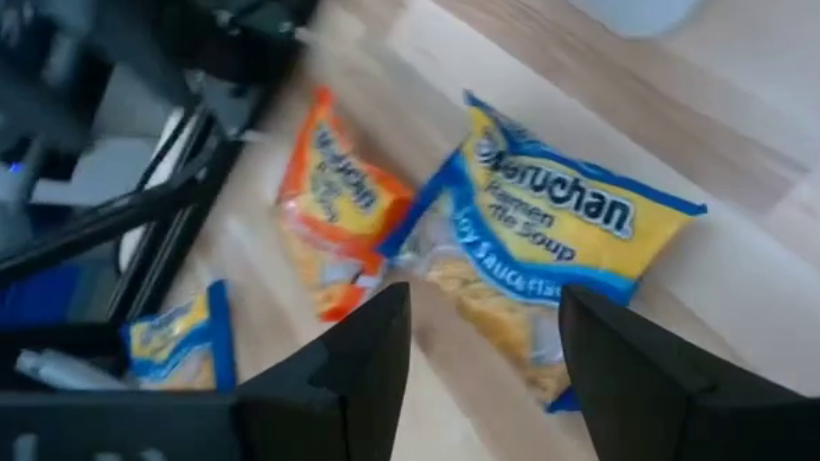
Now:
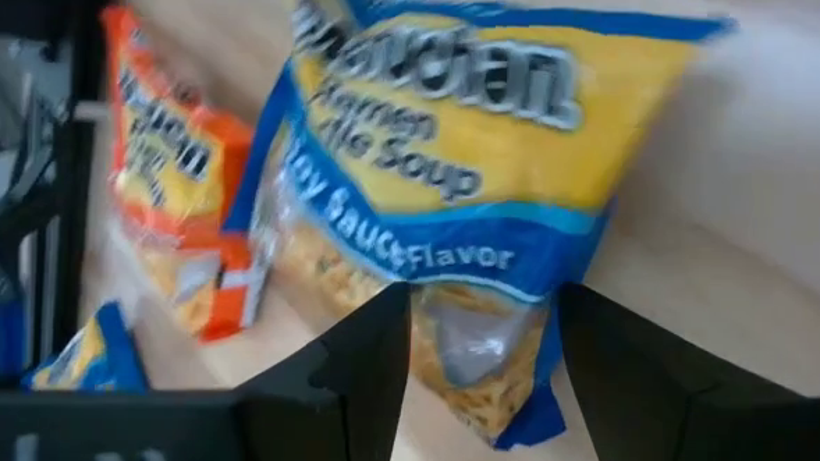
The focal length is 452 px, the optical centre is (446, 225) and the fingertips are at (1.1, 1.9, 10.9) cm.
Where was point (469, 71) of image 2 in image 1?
[579, 199]
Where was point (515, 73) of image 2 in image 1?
[604, 206]
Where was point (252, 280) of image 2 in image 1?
[372, 285]
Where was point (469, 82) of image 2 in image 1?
[578, 204]
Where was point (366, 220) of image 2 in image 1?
[501, 262]
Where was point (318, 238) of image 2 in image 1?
[466, 266]
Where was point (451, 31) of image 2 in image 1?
[573, 177]
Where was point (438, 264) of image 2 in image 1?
[543, 294]
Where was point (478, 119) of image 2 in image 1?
[579, 223]
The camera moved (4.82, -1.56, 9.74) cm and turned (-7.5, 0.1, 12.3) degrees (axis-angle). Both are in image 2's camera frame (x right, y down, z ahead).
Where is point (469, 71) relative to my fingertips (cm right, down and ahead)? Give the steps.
In image 1: (579, 199)
Lens distortion: small
Without the rotation = (579, 199) rotated by (7.5, -0.1, -12.3) degrees = (566, 111)
Shift in x = 566 - 469 = 97 px
Pixels from centre = 566 - 446 = 120 px
Depth = (focal length * move right - pixels from centre * move ahead) / shift = (452 * 4.82 - 120 * 9.74) / 97 = (2178.64 - 1168.8) / 97 = 1009.84 / 97 = 10.4 cm
Right of the camera = (x - centre x) * depth / focal length = (469 - 446) * 10.4 / 452 = 0.5 cm
Down from the camera = (y - centre y) * depth / focal length = (71 - 225) * 10.4 / 452 = -3.5 cm
From the fingertips = (right, down, depth) - fingertips = (0.5, -3.5, 10.4) - (1.1, 1.9, 10.9) = (-0.6, -5.4, -0.5) cm
Would the fingertips close on that exact spot? no
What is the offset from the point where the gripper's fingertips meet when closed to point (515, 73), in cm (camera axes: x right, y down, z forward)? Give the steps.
In image 1: (604, 206)
Lens distortion: small
Without the rotation = (604, 206) rotated by (7.5, -0.1, -12.3) degrees = (592, 113)
Shift in x = 592 - 515 = 77 px
Pixels from centre = 592 - 446 = 146 px
Depth = (focal length * move right - pixels from centre * move ahead) / shift = (452 * 4.82 - 146 * 9.74) / 77 = (2178.64 - 1422.04) / 77 = 756.6 / 77 = 9.8 cm
Right of the camera = (x - centre x) * depth / focal length = (515 - 446) * 9.8 / 452 = 1.5 cm
Down from the camera = (y - centre y) * depth / focal length = (73 - 225) * 9.8 / 452 = -3.3 cm
From the fingertips = (right, down, depth) - fingertips = (1.5, -3.3, 9.8) - (1.1, 1.9, 10.9) = (0.4, -5.2, -1.1) cm
Would the fingertips close on that exact spot? no
